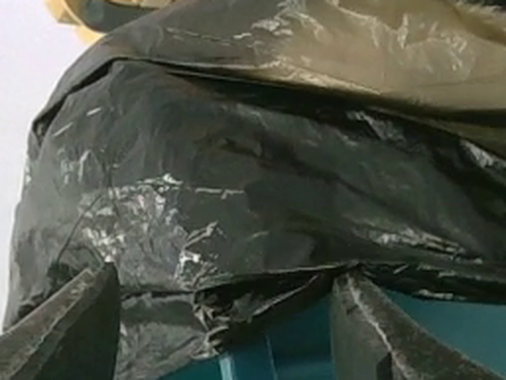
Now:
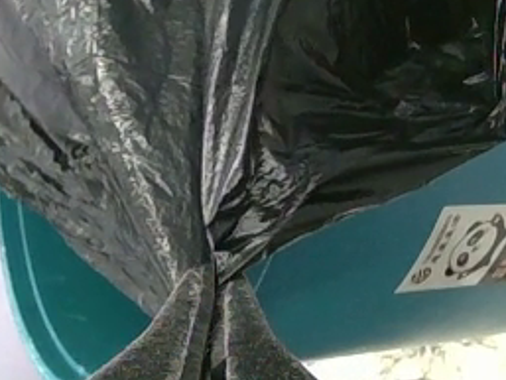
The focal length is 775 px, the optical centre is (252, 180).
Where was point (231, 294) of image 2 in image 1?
on the gripper
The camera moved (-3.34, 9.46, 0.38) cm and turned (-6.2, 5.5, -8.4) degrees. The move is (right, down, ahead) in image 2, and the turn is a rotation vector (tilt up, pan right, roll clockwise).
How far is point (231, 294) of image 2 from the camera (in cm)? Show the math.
Match in image 1: it moves with the camera, so can't triangulate
Estimated depth ≈ 12.6 cm
